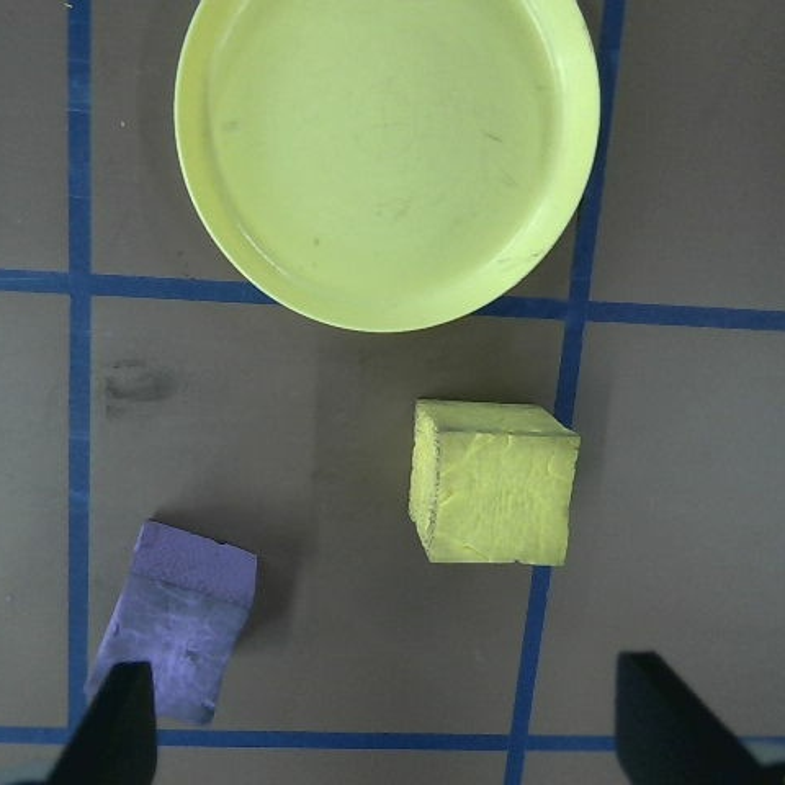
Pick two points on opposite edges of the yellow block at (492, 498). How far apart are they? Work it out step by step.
Actual size ≈ 7.7 cm
Edges: (489, 562), (497, 402)
Apparent size = √((497 - 489)² + (562 - 402)²) = 160 px
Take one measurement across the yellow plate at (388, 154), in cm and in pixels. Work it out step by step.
Actual size ≈ 18.1 cm
Edges: (180, 166), (591, 166)
Apparent size = 591 - 180 = 411 px
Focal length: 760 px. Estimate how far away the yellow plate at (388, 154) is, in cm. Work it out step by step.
Distance = focal length × actual size / apparent size = 760 × 18.1 / 411 = 33.5 cm
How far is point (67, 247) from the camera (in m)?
0.350
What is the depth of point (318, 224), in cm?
35.1
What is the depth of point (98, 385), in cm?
36.4
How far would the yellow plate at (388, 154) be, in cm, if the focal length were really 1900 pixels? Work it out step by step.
Distance = focal length × actual size / apparent size = 1900 × 18.1 / 411 = 83.7 cm
